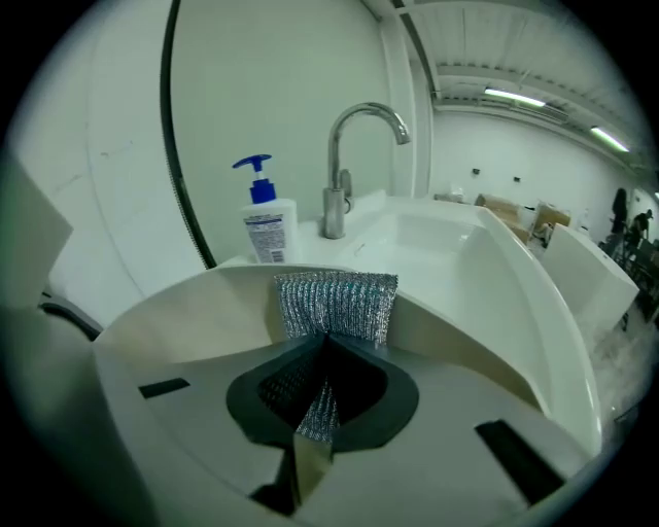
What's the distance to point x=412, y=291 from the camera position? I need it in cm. 36.4 centimetres
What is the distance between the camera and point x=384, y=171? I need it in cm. 109.1 centimetres
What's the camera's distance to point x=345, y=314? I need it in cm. 11.6 centimetres
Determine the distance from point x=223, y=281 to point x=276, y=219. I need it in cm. 8.7 centimetres
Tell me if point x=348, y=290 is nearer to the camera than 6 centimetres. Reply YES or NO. NO
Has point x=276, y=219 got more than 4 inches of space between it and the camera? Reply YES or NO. YES
